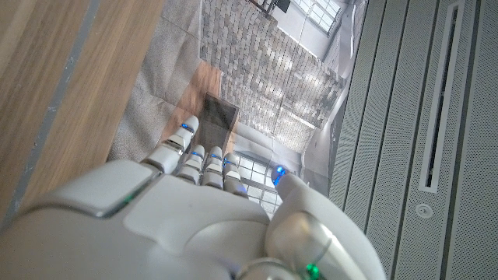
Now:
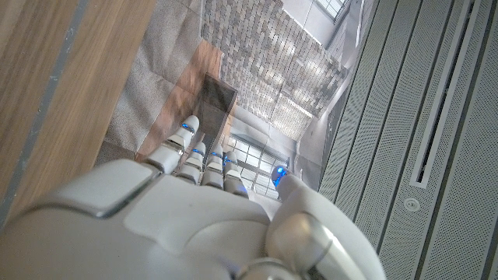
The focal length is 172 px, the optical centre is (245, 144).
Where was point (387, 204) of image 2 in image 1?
[398, 212]
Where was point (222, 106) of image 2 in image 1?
[224, 123]
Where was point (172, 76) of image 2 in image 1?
[172, 98]
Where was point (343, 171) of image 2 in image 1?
[348, 180]
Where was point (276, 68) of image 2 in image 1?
[275, 83]
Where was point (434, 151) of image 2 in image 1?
[439, 154]
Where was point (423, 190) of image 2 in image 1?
[434, 195]
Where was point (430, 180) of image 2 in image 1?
[440, 183]
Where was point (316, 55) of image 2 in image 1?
[313, 68]
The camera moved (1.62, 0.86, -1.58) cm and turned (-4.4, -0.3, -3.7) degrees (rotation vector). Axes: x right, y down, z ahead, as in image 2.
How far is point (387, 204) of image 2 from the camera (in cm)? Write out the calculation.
Same point in image 1: (398, 212)
Lens distortion: small
With the camera's turn undone = (398, 212) rotated by (4.4, 0.3, 3.7) degrees = (391, 207)
Shift in x = 391 - 387 = 4 px, too small to triangulate
Estimated depth ≈ 113.8 cm
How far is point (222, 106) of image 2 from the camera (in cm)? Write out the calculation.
Same point in image 1: (224, 123)
Lens distortion: small
With the camera's turn undone = (224, 123) rotated by (4.4, 0.3, 3.7) degrees = (226, 108)
Shift in x = 226 - 222 = 4 px, too small to triangulate
Estimated depth ≈ 59.7 cm
